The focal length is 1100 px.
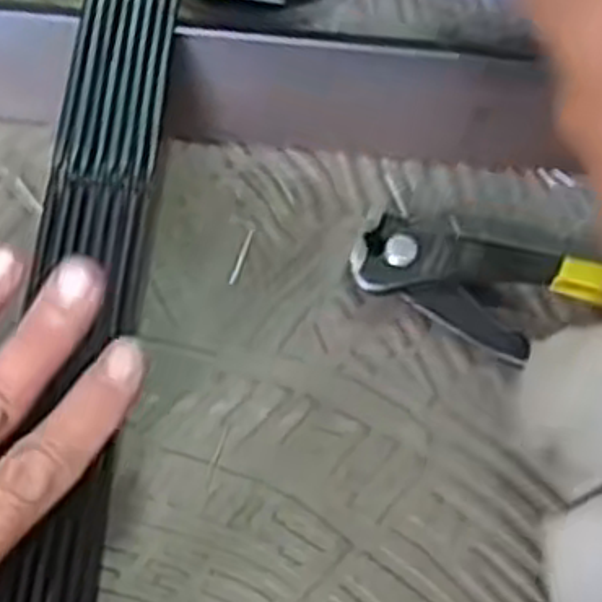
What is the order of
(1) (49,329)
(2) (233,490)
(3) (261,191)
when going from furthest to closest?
(3) (261,191), (2) (233,490), (1) (49,329)

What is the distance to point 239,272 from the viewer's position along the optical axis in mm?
347

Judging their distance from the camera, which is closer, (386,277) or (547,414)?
(547,414)

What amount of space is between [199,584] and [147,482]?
33 millimetres

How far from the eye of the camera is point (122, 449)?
1.044 ft

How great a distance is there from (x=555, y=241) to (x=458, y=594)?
11.8cm

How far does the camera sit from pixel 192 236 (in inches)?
13.77

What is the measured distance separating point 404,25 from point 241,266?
114 mm

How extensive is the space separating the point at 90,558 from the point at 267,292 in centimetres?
9.9

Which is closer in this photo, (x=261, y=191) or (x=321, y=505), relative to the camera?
(x=321, y=505)

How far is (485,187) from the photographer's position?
0.371 metres

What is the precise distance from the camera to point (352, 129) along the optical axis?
372 mm

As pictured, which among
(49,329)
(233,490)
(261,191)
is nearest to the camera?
(49,329)

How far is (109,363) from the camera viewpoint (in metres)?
0.277

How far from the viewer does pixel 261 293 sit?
1.130 feet

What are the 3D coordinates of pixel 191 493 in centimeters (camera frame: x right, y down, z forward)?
(-3.2, 5.6, 31.6)

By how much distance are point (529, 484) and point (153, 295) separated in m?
0.127

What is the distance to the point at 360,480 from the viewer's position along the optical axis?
323 millimetres

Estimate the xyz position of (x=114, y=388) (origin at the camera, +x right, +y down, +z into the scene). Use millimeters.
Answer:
(-48, 22, 277)

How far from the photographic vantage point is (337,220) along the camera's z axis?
1.173 ft

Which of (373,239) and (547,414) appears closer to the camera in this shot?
(547,414)

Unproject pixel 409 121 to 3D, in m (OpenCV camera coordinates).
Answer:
(0.036, -0.060, 0.373)

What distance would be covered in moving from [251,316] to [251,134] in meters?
0.067
